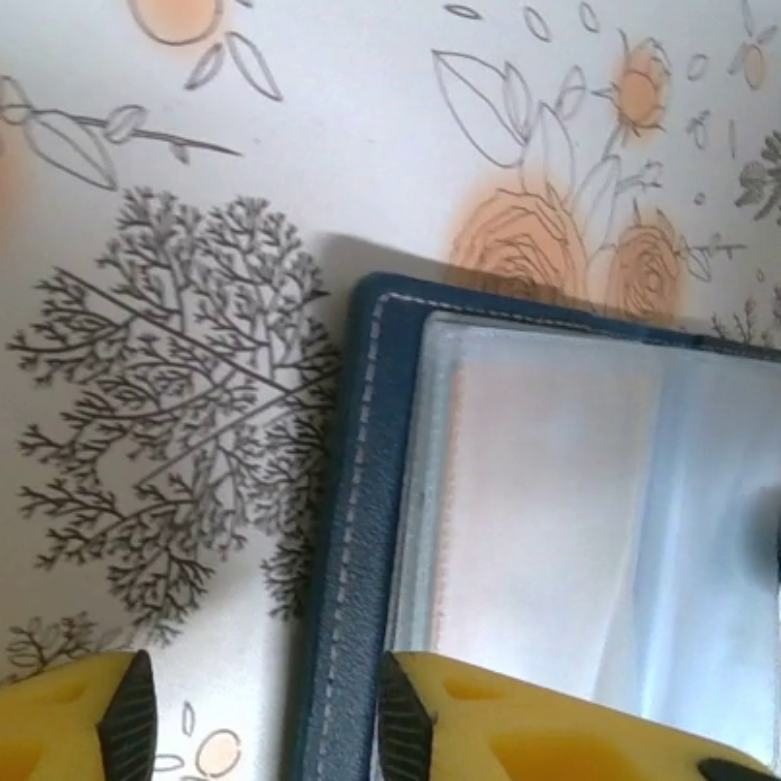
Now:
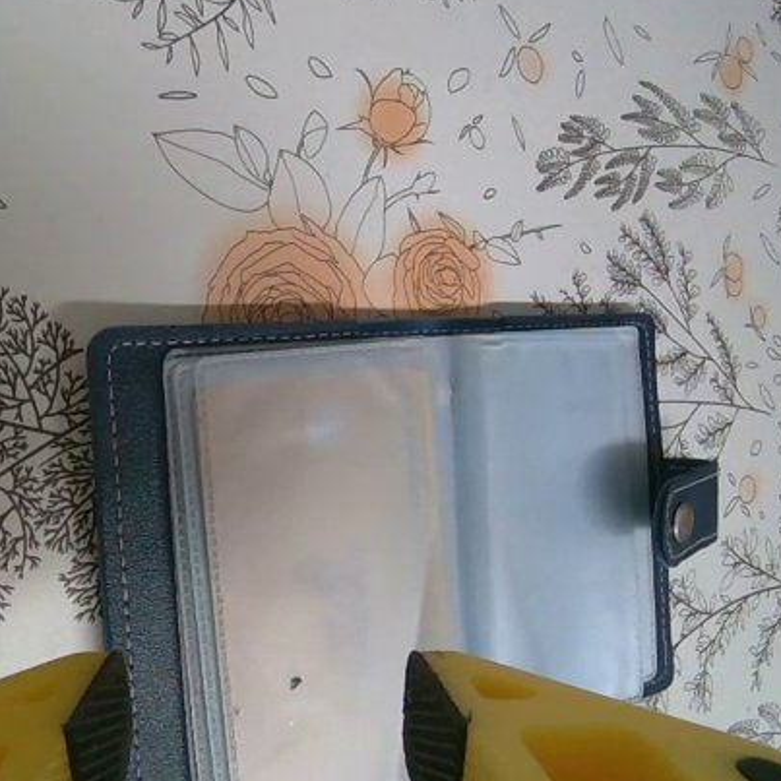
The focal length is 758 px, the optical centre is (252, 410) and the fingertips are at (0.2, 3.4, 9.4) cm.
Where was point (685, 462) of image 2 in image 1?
out of view
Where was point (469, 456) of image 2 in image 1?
[664, 480]
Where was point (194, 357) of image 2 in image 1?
[460, 325]
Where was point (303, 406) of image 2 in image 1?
[548, 400]
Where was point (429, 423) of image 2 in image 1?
[641, 440]
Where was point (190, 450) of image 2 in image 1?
[440, 433]
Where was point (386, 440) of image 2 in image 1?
[607, 453]
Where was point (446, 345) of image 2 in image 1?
[663, 357]
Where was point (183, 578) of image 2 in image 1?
[403, 583]
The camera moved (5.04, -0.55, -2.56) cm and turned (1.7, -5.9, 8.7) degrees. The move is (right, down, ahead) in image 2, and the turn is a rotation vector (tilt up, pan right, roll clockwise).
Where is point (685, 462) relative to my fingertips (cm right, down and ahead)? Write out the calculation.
Match in image 1: out of view, so can't triangulate
Estimated depth ~ 20.3 cm
Right of the camera = (x - centre x) * depth / focal length = (685 - 252) * 20.3 / 758 = 11.6 cm
Down from the camera = (y - centre y) * depth / focal length = (462 - 410) * 20.3 / 758 = 1.4 cm
Offset = (right, down, depth) - fingertips = (11.6, 1.4, 20.3) - (0.2, 3.4, 9.4) = (11.4, -2.0, 10.9) cm
If I closed now, would that point be between the fingertips? no
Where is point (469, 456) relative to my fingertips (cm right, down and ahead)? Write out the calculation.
Match in image 1: (664, 480)
Lens distortion: small
Corrected for the turn = (664, 480) rotated by (-1.7, 5.9, -8.7) degrees = (780, 434)
Disparity in x = 780 - 469 = 311 px
Pixels from centre = 780 - 252 = 528 px
Depth = (focal length * move right - pixels from centre * move ahead) / disparity = (758 * 5.04 - 528 * (-2.56)) / 311 = (3820.32 - (-1351.68)) / 311 = 5172 / 311 = 16.6 cm
Right of the camera = (x - centre x) * depth / focal length = (469 - 252) * 16.6 / 758 = 4.8 cm
Down from the camera = (y - centre y) * depth / focal length = (456 - 410) * 16.6 / 758 = 1.0 cm
Offset = (right, down, depth) - fingertips = (4.8, 1.0, 16.6) - (0.2, 3.4, 9.4) = (4.6, -2.4, 7.2) cm
If I closed now, would that point be between the fingertips? no
